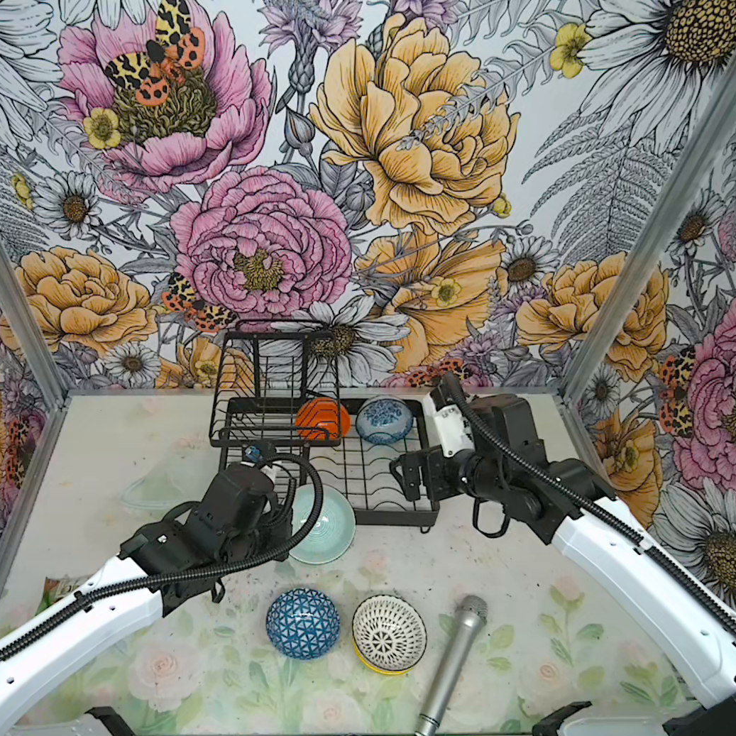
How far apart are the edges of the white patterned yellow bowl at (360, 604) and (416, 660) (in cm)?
11.3
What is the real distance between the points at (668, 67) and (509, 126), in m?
0.22
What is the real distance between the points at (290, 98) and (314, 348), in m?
0.48
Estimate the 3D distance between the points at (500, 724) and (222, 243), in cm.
92.6
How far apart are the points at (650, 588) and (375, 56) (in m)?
0.78
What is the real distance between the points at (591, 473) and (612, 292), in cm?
71.4
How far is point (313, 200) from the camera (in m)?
0.94
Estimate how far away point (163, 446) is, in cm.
115.8
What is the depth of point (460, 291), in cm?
108.5
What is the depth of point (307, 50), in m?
0.78
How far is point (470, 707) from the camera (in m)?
0.82
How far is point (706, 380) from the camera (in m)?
0.88
